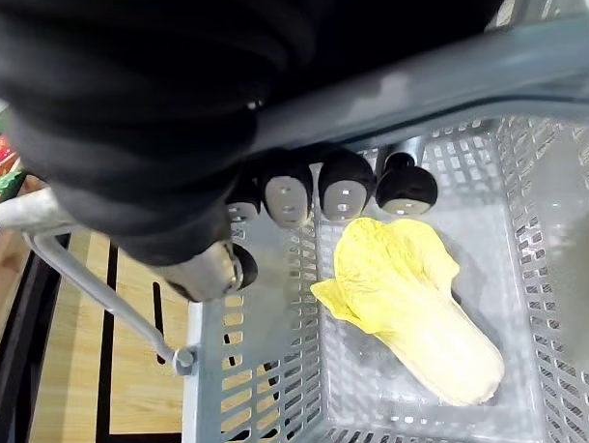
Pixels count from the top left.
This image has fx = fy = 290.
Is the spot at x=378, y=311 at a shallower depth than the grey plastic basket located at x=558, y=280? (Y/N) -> N.
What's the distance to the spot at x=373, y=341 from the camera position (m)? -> Close to 0.301 m.
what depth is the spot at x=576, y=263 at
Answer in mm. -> Estimated at 173 mm.
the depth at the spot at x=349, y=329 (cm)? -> Depth: 31.3 cm.
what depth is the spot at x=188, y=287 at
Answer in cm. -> Maybe 9.0 cm.
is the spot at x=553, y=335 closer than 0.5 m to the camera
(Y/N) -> Y.
